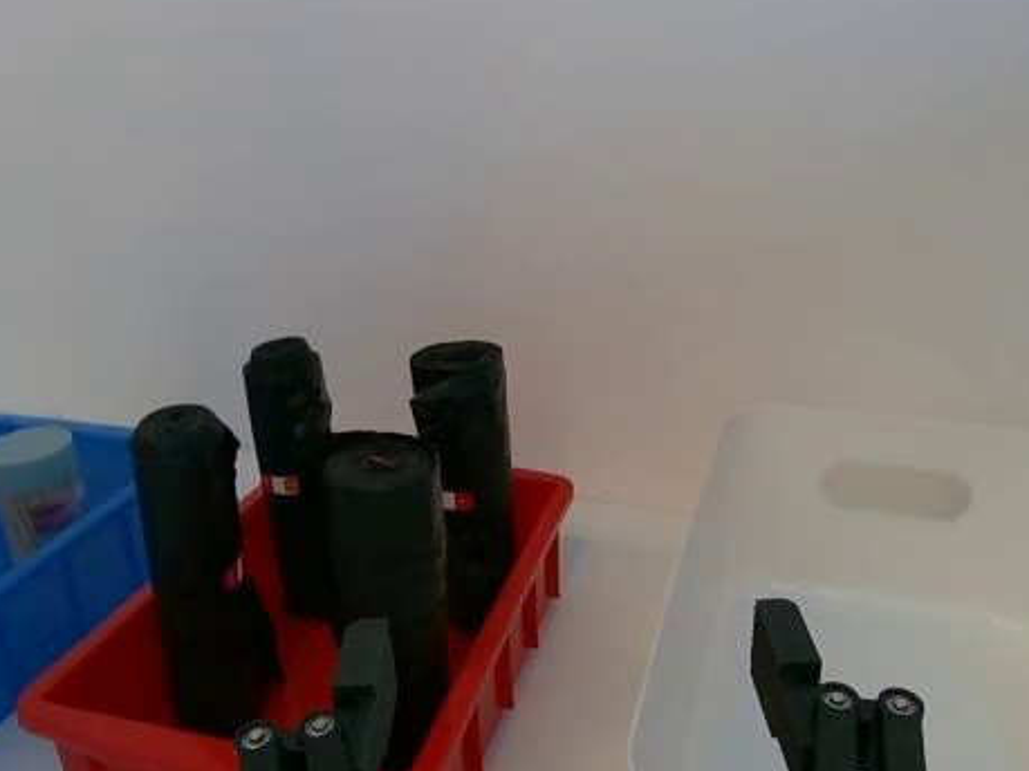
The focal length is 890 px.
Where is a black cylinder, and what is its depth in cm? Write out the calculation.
Location: (220, 642)
Endpoints: (150, 580), (241, 564)
Apparent span = √((241 − 150)² + (580 − 564)²) = 92 px
Actual span ≈ 3.8 cm
Distance from the camera = focal length × actual span ÷ apparent span = 890 × 3.8 ÷ 92 = 36.8 cm
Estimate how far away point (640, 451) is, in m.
0.605
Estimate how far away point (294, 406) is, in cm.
45.2
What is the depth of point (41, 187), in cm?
65.8
